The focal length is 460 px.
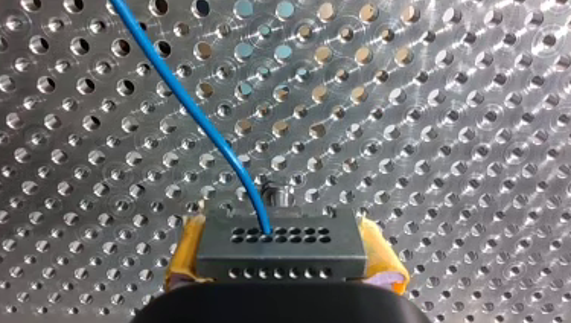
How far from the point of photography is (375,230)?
12.7 centimetres

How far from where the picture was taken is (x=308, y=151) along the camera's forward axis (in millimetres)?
253

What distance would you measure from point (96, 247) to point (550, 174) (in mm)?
269

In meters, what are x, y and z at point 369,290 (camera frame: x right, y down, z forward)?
(0.015, 0.023, 0.081)

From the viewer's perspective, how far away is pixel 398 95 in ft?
0.794

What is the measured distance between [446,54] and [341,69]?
0.053 meters

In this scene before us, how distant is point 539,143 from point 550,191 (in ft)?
0.107

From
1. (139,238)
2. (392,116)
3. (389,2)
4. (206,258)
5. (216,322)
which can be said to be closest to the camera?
(216,322)

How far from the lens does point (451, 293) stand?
0.981 ft

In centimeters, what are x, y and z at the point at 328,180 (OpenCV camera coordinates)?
(2.5, 1.1, 26.4)

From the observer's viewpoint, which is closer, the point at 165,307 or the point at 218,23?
the point at 165,307

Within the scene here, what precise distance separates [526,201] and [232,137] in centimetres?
17.5

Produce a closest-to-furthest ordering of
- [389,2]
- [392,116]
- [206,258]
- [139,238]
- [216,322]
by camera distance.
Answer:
[216,322] < [206,258] < [389,2] < [392,116] < [139,238]

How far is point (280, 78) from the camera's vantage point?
236 millimetres

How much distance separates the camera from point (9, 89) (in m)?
0.236

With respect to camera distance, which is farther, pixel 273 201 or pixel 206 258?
pixel 273 201

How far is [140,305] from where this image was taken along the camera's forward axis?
297 millimetres

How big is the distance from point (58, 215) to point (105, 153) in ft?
0.172

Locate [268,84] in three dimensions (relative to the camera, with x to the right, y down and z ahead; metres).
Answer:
(-0.009, -0.040, 0.237)

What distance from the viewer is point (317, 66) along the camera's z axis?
23.4 centimetres

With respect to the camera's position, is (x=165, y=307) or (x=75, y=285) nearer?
(x=165, y=307)

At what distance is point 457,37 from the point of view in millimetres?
230

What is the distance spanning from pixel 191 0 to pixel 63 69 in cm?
7.5
